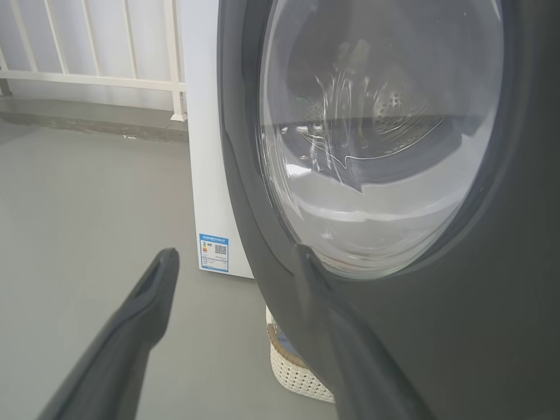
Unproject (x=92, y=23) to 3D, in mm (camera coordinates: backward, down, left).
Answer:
(-1029, -751, 745)

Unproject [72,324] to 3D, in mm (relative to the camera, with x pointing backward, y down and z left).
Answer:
(-510, 225, 401)

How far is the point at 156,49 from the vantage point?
108.2cm

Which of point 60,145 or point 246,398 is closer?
point 246,398

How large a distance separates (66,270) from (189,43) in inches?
22.22

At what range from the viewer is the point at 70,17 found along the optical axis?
3.321 feet

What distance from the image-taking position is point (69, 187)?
853 millimetres

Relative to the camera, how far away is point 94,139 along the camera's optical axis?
45.32 inches

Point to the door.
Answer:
(454, 174)

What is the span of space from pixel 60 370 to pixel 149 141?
3.177 feet

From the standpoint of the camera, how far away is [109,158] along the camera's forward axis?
3.415 ft

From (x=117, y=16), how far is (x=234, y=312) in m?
1.19

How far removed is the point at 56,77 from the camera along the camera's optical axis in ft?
3.77

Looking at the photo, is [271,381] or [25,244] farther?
[25,244]

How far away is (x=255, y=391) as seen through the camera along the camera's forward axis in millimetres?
477

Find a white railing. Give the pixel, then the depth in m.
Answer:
[89, 80], 1.152 m

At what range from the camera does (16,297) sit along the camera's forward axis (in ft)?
1.74

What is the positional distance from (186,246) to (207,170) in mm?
301

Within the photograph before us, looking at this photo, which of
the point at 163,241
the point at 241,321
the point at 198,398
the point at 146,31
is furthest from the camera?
the point at 146,31
